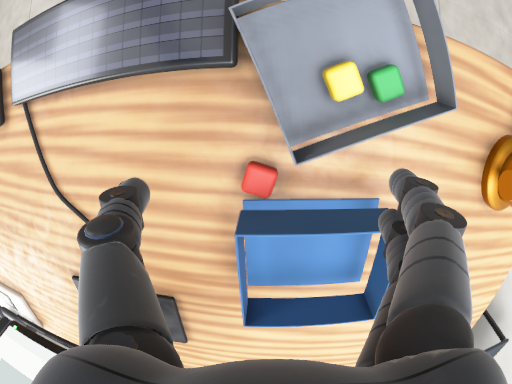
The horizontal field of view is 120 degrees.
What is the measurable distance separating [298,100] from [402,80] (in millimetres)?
160

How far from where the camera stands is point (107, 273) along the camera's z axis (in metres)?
0.064

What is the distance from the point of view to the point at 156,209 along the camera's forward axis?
0.389 m

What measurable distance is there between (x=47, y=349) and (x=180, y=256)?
417 mm

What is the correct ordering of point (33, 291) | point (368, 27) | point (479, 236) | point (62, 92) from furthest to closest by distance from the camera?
1. point (33, 291)
2. point (479, 236)
3. point (62, 92)
4. point (368, 27)

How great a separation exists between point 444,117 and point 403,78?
0.349 feet

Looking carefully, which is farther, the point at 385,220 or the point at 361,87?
the point at 361,87

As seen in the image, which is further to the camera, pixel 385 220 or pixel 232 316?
pixel 232 316

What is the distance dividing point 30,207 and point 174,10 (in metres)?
0.545

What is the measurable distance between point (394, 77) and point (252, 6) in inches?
7.72

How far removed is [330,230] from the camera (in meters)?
0.280

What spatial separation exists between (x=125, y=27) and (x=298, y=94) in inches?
10.49

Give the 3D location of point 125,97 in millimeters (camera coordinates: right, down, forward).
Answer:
(-200, -145, 318)

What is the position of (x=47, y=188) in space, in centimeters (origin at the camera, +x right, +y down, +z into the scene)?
(-44.6, -0.7, 38.8)

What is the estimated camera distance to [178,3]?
245 millimetres

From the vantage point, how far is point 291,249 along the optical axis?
0.401m

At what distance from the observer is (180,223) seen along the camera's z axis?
39.7 cm

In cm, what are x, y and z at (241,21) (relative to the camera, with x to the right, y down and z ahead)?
(-1.8, -21.2, 25.2)

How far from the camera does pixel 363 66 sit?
0.905 feet

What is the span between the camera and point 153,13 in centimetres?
25.0

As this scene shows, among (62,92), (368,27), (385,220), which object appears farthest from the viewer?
(62,92)

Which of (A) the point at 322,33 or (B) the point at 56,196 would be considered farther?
(B) the point at 56,196

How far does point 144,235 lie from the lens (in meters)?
0.412
